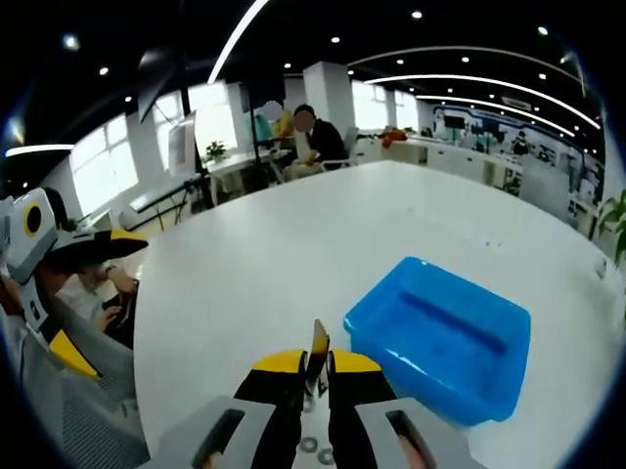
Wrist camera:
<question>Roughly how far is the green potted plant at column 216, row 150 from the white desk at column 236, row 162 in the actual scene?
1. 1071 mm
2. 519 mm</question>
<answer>1.</answer>
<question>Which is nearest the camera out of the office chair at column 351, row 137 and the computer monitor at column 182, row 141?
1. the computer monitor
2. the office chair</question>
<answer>1.</answer>
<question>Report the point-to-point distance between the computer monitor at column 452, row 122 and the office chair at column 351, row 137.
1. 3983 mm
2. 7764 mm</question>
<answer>1.</answer>
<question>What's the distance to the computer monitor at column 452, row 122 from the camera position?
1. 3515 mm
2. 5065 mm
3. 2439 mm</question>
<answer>1.</answer>
